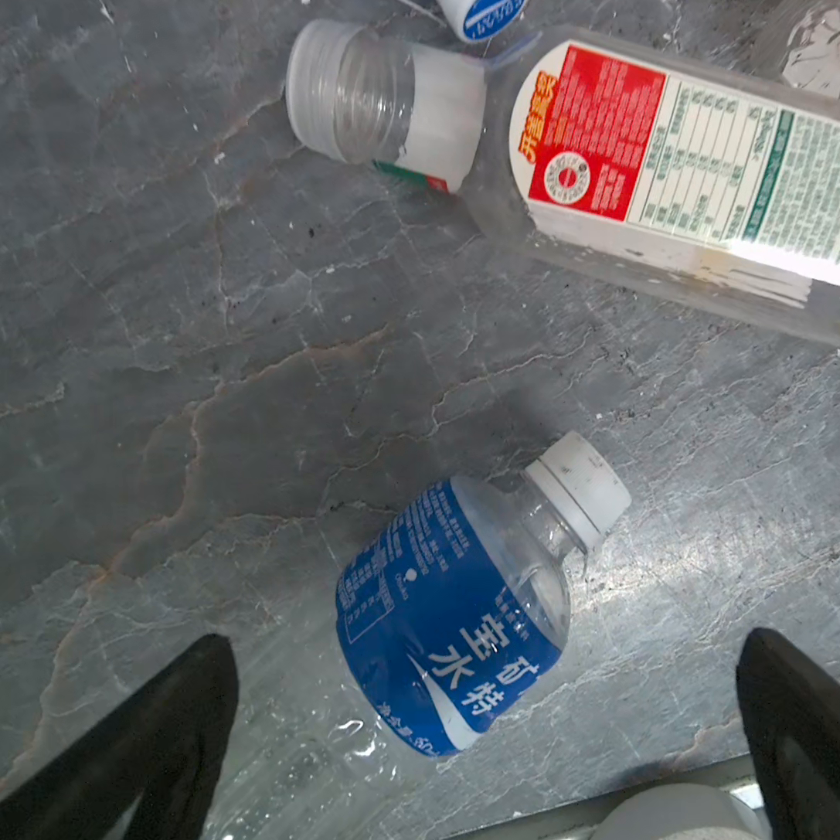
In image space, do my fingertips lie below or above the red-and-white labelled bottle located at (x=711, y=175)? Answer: below
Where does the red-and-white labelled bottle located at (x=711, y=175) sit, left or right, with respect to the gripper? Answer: right
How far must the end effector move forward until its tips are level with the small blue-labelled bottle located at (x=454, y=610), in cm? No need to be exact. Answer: 4 cm
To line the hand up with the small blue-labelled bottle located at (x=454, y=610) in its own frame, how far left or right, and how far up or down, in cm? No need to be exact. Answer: left: 1 cm / down: 3 cm
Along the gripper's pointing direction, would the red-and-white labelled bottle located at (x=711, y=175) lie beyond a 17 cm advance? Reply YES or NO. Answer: NO
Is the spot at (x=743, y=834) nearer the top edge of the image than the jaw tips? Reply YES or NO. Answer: NO
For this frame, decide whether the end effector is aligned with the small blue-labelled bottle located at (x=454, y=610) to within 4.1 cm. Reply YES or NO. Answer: YES
